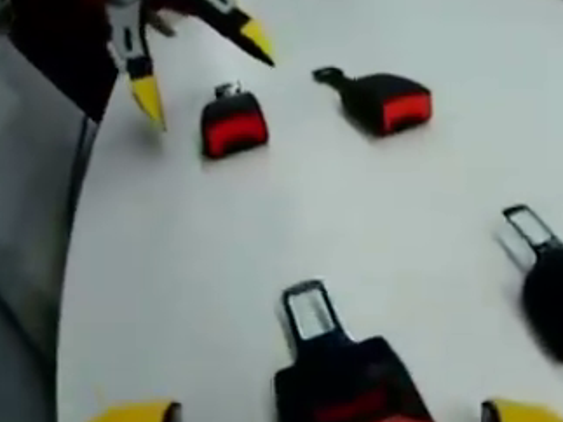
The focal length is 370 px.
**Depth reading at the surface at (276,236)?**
It's about 8.2 in away.

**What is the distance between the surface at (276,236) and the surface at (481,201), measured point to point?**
4.9 in

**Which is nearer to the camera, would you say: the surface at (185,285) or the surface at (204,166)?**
It looks like the surface at (185,285) is nearer.

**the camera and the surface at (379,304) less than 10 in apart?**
Yep

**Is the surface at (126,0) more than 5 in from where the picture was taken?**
Yep

